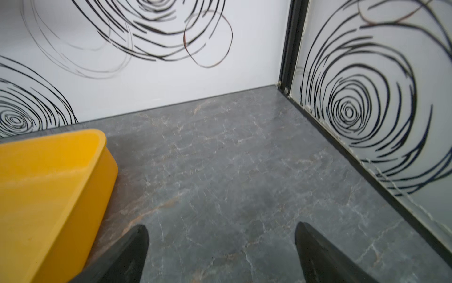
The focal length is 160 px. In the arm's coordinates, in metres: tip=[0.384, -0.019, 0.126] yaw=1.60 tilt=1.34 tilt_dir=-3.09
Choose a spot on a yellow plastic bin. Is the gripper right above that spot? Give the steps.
Yellow plastic bin: pixel (58, 171)
Going straight down, the gripper lands at: (229, 279)
Offset right in the image: about -0.297 m
Offset up in the image: about 0.147 m
Image right, in the arm's axes = (cos(yaw), sin(yaw)) = (cos(1.60), sin(1.60)) = (-0.029, 1.000)
Image up, in the arm's axes = (-sin(yaw), cos(yaw)) = (-1.000, -0.029)
Move = offset right * image right + offset up * image up = -0.297 * (-0.029, 1.000) + 0.147 * (-1.000, -0.029) = (-0.138, -0.301) m
New position = tip + move = (0.384, -0.019) + (-0.138, -0.301) = (0.246, -0.320) m
Distance to move = sqrt((-0.138)^2 + (-0.301)^2) = 0.331 m
Lined up (within 0.02 m)? 0.331 >= 0.02, so no
